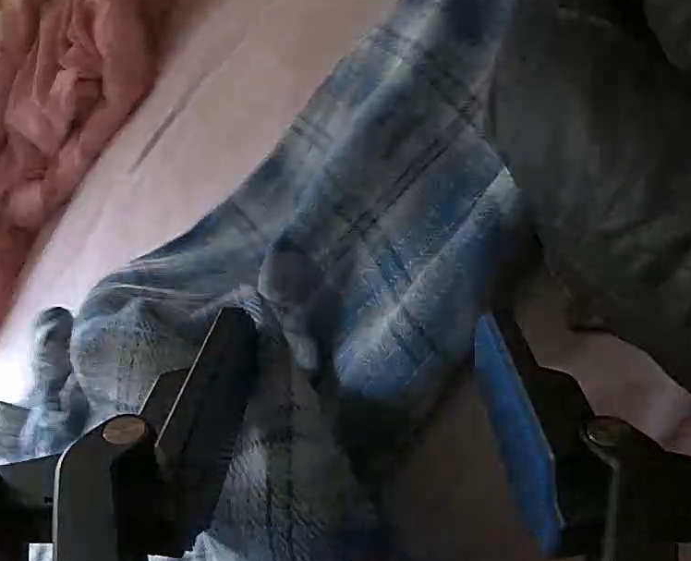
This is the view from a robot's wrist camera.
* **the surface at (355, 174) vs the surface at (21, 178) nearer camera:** The surface at (355, 174).
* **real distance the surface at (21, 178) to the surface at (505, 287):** 735 millimetres.
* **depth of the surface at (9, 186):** 697 millimetres.
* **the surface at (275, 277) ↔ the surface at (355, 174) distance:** 43 millimetres.
